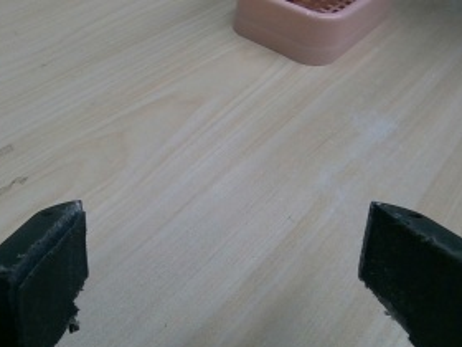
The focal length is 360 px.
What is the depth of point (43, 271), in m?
0.07
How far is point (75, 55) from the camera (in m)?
0.26
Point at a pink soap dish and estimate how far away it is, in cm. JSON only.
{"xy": [311, 28], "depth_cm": 23.8}
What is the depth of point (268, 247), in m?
0.17
